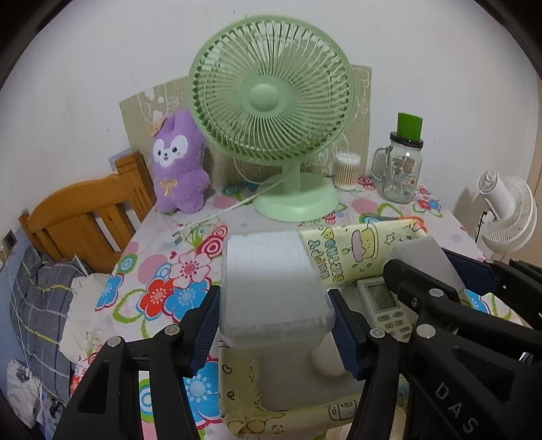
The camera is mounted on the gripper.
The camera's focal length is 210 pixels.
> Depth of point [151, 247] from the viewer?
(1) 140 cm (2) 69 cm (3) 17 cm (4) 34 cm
4
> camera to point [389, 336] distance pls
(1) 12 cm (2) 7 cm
2
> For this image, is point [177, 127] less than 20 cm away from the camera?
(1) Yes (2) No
2
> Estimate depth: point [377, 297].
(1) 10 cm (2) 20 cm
2
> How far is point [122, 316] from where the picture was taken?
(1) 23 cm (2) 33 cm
1
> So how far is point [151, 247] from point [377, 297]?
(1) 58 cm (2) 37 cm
2
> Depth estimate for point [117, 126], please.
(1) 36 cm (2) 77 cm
1
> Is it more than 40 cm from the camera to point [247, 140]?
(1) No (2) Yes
1
